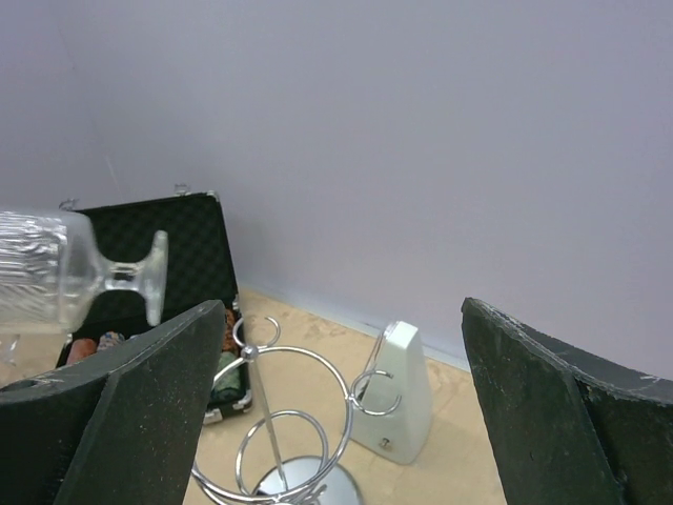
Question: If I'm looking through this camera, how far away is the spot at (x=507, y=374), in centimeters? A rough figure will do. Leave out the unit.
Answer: 11

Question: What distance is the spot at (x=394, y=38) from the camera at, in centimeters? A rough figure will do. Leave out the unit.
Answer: 50

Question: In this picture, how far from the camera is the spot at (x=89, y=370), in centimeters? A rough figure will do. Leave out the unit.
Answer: 8

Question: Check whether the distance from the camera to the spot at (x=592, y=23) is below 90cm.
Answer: Yes.

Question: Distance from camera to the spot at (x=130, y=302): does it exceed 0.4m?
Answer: Yes.

